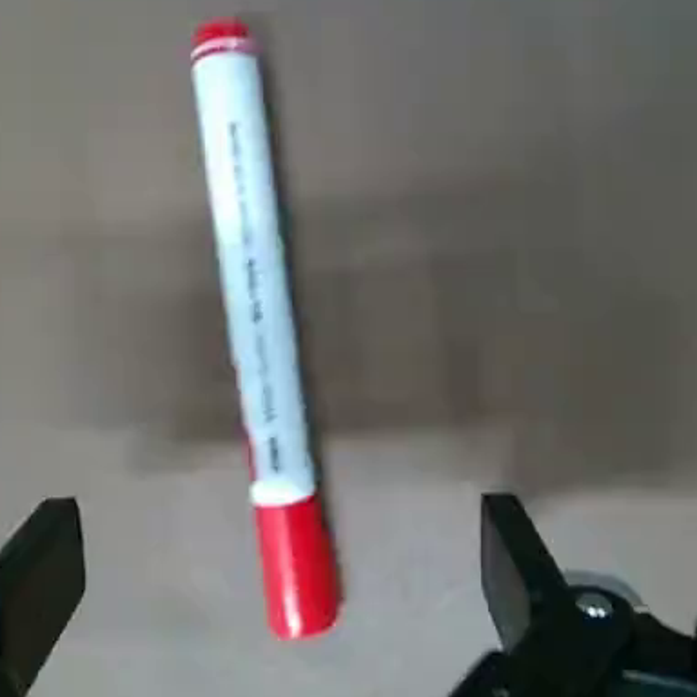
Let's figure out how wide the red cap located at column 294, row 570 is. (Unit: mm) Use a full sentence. Width-wise, the red cap located at column 294, row 570 comes in at 16 millimetres.
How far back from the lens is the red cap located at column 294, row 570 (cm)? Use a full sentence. The range from the camera to the red cap located at column 294, row 570 is 16 centimetres.
